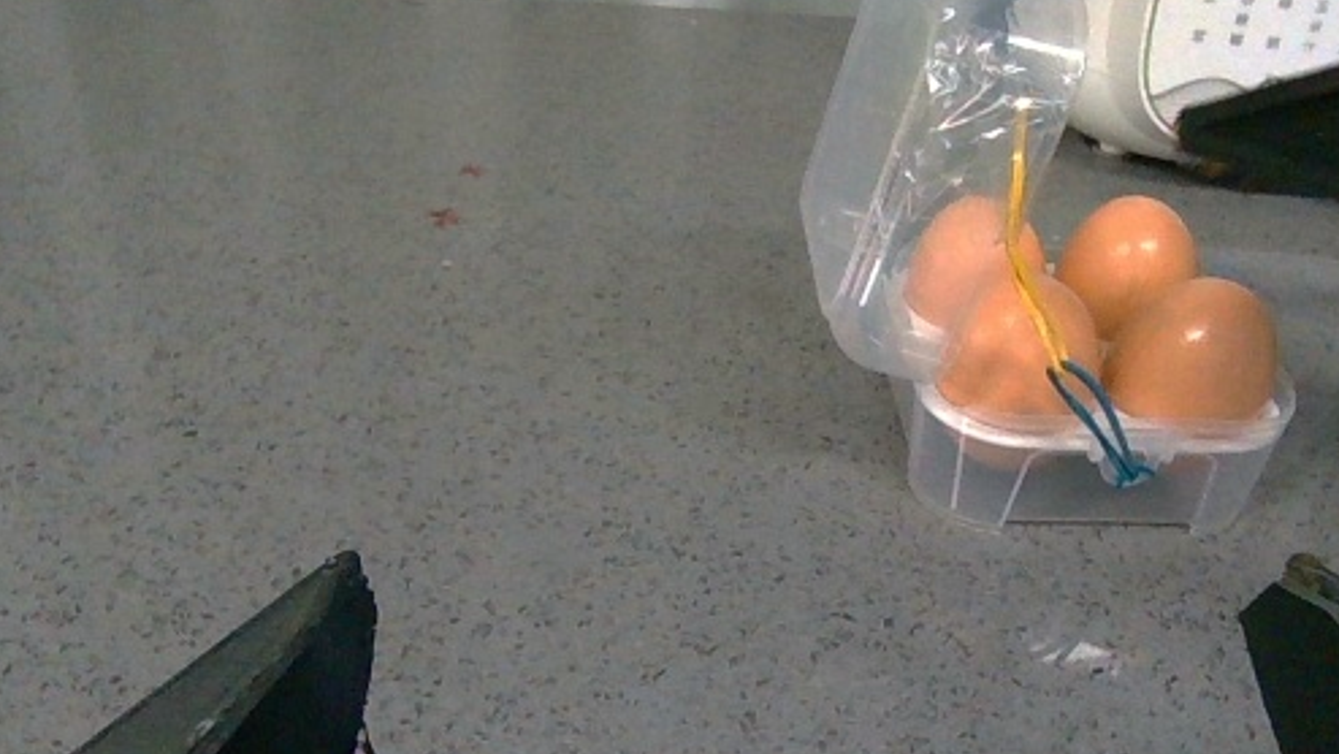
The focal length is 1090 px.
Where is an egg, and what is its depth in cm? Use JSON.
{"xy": [1196, 356], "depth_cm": 25.9}
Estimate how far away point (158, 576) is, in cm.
25.3
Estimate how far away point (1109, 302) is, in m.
0.296
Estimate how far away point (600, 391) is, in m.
0.327
